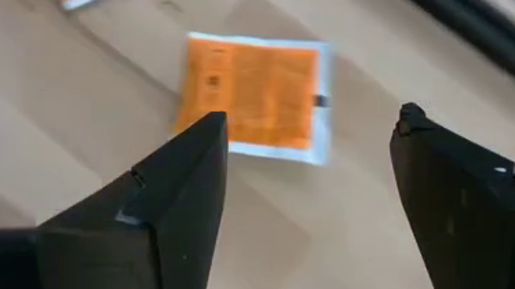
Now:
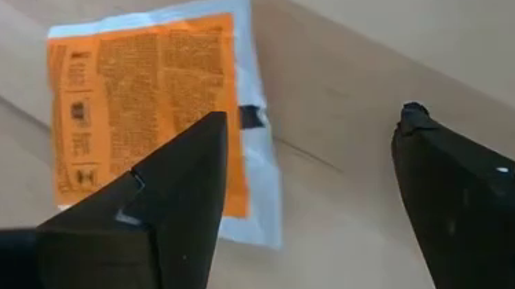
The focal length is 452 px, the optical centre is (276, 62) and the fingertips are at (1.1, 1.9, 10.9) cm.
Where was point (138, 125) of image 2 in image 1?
[252, 95]
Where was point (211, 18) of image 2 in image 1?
[305, 50]
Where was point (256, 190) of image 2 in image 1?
[315, 137]
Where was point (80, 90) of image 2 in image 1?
[217, 69]
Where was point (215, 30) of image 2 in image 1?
[307, 56]
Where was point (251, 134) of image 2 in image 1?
[318, 109]
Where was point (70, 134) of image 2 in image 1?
[204, 93]
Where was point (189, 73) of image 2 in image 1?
[288, 73]
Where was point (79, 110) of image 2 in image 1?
[214, 80]
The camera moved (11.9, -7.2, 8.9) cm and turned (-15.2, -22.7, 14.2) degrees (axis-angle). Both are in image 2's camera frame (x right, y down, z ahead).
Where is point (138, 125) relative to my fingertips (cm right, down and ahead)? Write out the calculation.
Match in image 1: (252, 95)
Lens distortion: small
Corrected for the turn = (252, 95) rotated by (15.2, 22.7, -14.2) degrees = (432, -47)
Disparity in x = 432 - 138 = 294 px
Pixels from centre = 432 - 276 = 156 px
Depth = (focal length * move right - pixels from centre * move ahead) / disparity = (452 * 11.9 - 156 * 8.9) / 294 = (5378.8 - 1388.4) / 294 = 3990.4 / 294 = 13.6 cm
Right of the camera = (x - centre x) * depth / focal length = (138 - 276) * 13.6 / 452 = -4.2 cm
Down from the camera = (y - centre y) * depth / focal length = (125 - 62) * 13.6 / 452 = 1.9 cm
Offset = (right, down, depth) - fingertips = (-4.2, 1.9, 13.6) - (1.1, 1.9, 10.9) = (-5.3, 0.0, 2.7) cm
Is that point where the fingertips would close? no
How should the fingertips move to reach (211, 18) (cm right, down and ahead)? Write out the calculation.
Match in image 1: (305, 50)
Lens distortion: small
Corrected for the turn = (305, 50) rotated by (15.2, 22.7, -14.2) degrees = (484, -116)
Disparity in x = 484 - 211 = 273 px
Pixels from centre = 484 - 276 = 208 px
Depth = (focal length * move right - pixels from centre * move ahead) / disparity = (452 * 11.9 - 208 * 8.9) / 273 = (5378.8 - 1851.2) / 273 = 3527.6 / 273 = 12.9 cm
Right of the camera = (x - centre x) * depth / focal length = (211 - 276) * 12.9 / 452 = -1.9 cm
Down from the camera = (y - centre y) * depth / focal length = (18 - 62) * 12.9 / 452 = -1.3 cm
Offset = (right, down, depth) - fingertips = (-1.9, -1.3, 12.9) - (1.1, 1.9, 10.9) = (-3.0, -3.2, 2.0) cm
Is that point where the fingertips would close? no
